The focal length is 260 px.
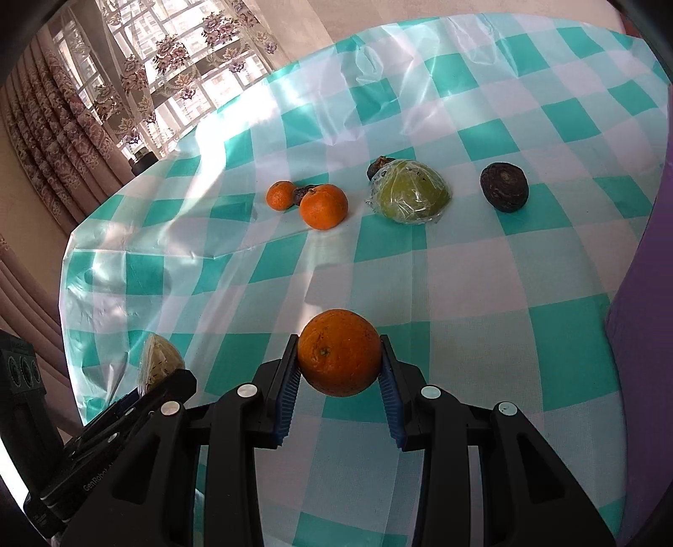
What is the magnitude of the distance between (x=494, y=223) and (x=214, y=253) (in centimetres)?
32.0

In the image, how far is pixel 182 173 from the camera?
353mm

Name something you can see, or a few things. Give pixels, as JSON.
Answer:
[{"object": "bright window", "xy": [168, 75]}]

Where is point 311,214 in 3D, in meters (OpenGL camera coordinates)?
(-0.024, 0.057, -0.226)

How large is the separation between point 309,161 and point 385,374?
308mm

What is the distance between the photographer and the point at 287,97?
29.6 centimetres

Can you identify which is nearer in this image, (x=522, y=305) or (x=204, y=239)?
(x=522, y=305)

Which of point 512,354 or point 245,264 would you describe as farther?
point 245,264

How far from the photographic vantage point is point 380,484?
90 mm

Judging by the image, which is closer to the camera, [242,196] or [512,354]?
[512,354]

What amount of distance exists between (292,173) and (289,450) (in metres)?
0.324

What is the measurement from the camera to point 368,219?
0.729 feet

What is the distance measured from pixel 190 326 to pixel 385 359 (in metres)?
0.234

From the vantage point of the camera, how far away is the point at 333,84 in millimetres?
269

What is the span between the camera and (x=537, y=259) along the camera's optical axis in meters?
0.123

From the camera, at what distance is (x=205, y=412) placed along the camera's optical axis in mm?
70

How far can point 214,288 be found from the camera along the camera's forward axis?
0.272 meters

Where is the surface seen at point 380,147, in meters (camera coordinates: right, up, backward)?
(0.052, 0.163, -0.290)
